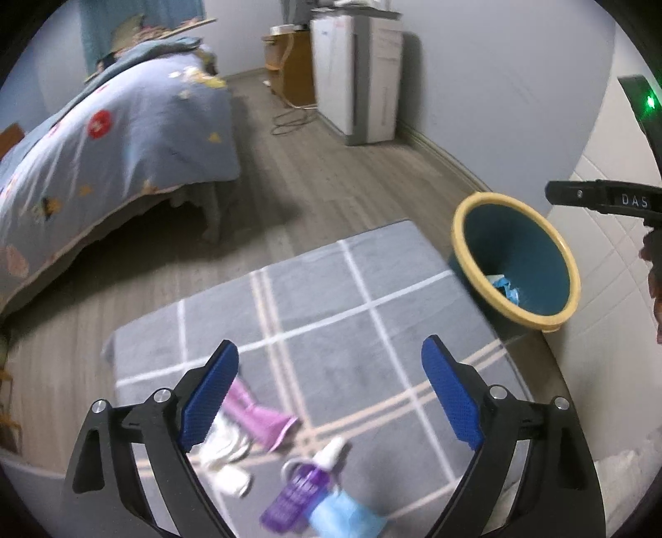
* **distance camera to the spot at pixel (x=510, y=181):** 23.5 inches.
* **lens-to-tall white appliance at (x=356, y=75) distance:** 28.1 inches.
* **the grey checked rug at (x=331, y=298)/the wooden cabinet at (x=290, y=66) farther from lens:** The wooden cabinet.
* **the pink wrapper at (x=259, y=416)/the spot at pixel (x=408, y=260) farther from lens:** The spot at pixel (x=408, y=260).
